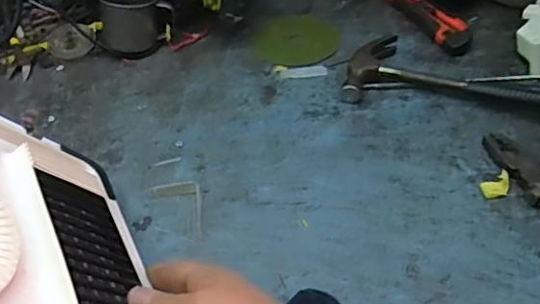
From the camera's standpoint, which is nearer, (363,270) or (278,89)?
(363,270)

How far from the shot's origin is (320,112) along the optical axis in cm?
59.1

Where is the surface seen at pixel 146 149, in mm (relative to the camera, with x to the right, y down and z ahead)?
(-127, -3, 568)

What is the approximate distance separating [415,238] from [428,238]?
0.034 ft

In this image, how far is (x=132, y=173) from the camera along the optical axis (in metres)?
0.546

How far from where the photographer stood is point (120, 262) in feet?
1.383

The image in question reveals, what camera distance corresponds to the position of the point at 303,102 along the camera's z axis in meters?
0.606

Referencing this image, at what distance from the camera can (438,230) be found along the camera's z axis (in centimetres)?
48.5

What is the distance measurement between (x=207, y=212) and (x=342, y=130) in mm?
163

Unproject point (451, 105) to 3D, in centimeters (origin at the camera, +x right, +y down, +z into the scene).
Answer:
(18.9, -4.8, 59.2)

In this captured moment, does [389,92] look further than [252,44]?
No

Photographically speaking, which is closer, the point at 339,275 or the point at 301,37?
the point at 339,275

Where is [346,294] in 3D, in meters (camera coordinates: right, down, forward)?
(0.061, 0.114, 0.444)

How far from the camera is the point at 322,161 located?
0.539 metres

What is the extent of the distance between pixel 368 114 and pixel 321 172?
95 millimetres

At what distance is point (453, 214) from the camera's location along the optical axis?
496mm

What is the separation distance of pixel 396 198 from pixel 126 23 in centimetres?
37.0

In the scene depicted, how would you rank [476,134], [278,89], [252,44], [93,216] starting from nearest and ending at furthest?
[93,216] → [476,134] → [278,89] → [252,44]

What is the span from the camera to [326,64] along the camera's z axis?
65.1 centimetres

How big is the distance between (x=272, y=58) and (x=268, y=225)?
244 millimetres

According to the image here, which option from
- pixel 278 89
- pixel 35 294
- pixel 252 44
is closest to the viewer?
pixel 35 294

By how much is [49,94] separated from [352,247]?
1.283 feet

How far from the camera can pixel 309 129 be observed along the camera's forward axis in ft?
1.878
